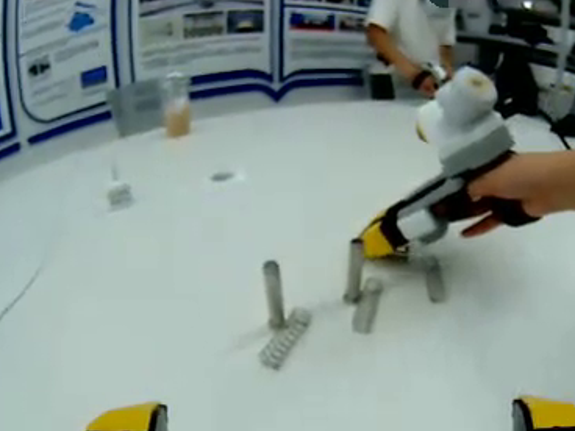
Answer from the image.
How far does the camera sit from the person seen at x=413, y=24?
124 centimeters
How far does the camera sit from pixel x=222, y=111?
222 centimeters
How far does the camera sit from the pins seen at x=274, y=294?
23 centimeters
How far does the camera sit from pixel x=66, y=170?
71 centimeters
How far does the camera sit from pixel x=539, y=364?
18 centimeters
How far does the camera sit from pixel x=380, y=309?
26 centimeters
